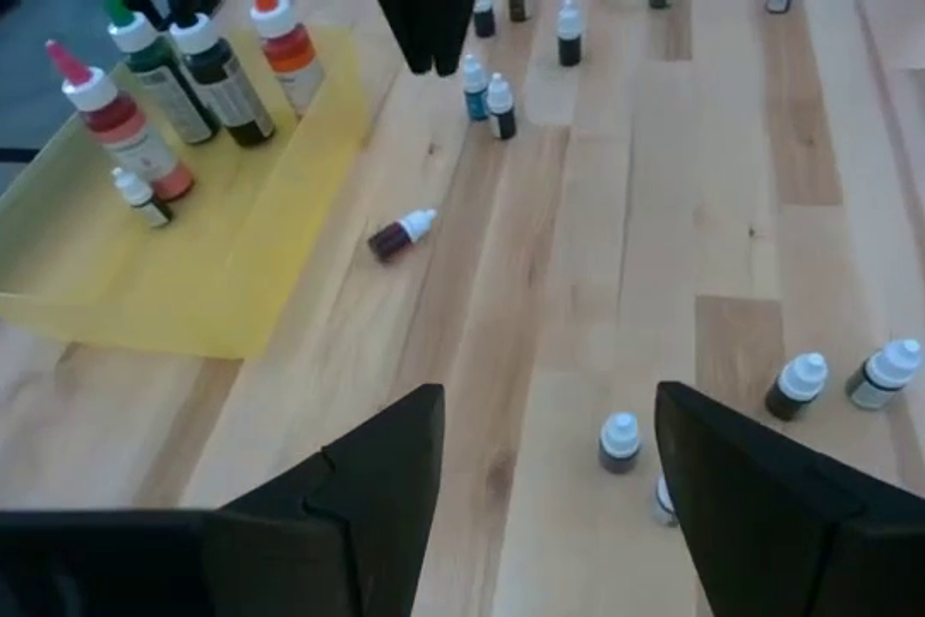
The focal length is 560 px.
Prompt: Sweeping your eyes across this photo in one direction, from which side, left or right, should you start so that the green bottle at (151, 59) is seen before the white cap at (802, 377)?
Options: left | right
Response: left

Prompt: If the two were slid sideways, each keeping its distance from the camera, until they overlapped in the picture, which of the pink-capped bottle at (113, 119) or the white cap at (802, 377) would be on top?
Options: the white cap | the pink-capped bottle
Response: the white cap

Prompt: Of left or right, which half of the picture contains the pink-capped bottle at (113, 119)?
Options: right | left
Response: left

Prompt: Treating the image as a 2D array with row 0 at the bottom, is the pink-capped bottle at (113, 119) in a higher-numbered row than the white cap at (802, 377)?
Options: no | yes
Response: yes

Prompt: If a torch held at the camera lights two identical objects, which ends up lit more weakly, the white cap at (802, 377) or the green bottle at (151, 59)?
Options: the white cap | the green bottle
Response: the green bottle

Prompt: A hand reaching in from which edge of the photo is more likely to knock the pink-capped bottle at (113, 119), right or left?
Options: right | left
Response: left

